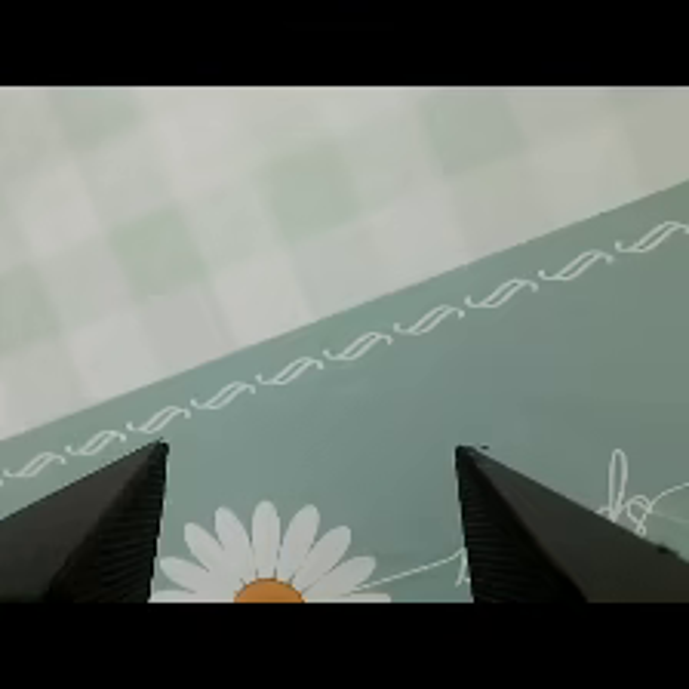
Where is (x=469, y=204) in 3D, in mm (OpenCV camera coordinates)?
(67, -69, 337)

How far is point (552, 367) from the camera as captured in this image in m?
0.341

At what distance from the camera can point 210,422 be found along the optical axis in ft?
1.186

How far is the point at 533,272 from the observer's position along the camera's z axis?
0.338 m

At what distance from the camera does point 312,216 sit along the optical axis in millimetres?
345

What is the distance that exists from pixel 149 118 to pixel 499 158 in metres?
0.164

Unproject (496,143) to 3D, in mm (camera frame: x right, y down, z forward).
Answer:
(79, -96, 333)

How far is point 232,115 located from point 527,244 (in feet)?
0.489

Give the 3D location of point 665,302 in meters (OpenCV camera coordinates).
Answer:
(0.155, -0.024, 0.332)

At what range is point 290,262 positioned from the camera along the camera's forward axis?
349mm

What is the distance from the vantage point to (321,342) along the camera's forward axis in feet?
1.153

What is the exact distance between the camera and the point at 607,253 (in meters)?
0.333

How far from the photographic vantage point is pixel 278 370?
1.165ft

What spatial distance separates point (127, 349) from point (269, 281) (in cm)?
7.8

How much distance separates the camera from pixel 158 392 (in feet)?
1.191

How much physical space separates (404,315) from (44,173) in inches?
7.32

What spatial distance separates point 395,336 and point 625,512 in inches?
5.33

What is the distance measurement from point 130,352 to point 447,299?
0.508 feet
